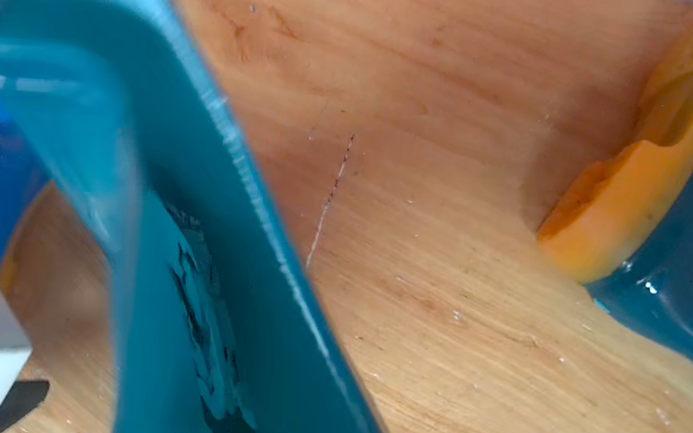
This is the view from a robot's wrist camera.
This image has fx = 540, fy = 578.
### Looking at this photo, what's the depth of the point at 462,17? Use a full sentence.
The range from the camera to the point at 462,17 is 42.7 cm.

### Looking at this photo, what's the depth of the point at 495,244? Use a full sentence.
The range from the camera to the point at 495,244 is 38.2 cm.

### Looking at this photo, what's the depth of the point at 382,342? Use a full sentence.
The range from the camera to the point at 382,342 is 35.7 cm.

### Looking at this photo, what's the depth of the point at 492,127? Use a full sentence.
The range from the camera to the point at 492,127 is 40.5 cm.

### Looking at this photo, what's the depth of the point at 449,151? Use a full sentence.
The range from the camera to the point at 449,151 is 39.7 cm.

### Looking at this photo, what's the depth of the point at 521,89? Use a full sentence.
The range from the camera to the point at 521,89 is 41.4 cm.

